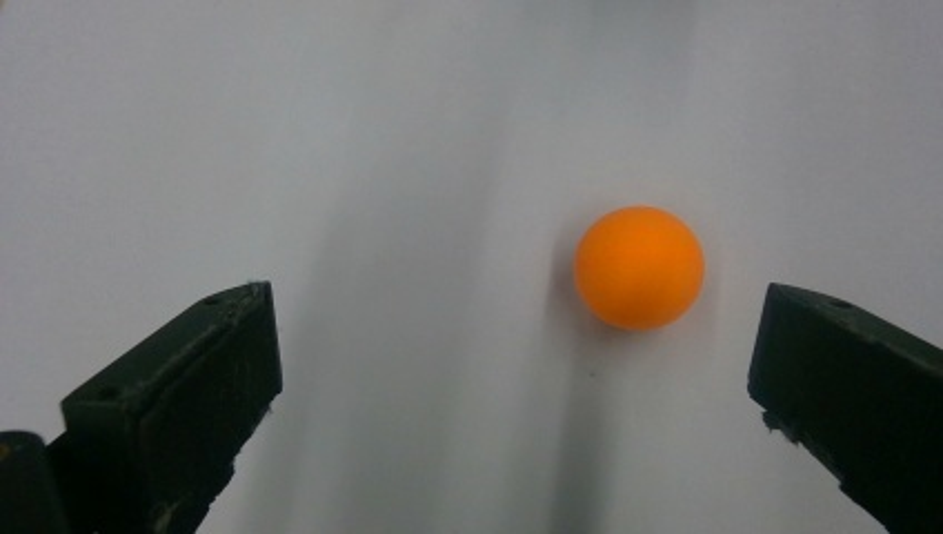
The distance from the camera to the orange ball at pixel (639, 268) is 14.4 cm.
To fit around the orange ball at pixel (639, 268), the fingers should spread 3.9 cm.
